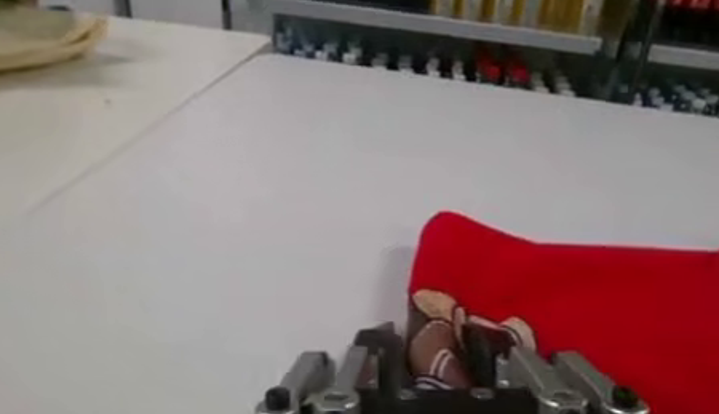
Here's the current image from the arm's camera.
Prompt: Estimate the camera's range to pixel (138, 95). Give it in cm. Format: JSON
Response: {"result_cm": 47.7}

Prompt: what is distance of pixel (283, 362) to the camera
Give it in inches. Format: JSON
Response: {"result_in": 8.9}

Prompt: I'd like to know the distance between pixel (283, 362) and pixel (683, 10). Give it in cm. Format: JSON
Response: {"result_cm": 141.1}

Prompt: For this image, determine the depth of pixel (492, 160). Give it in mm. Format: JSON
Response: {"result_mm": 417}

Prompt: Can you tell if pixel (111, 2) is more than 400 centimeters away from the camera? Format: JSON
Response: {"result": false}

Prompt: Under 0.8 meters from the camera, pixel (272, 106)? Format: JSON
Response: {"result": true}

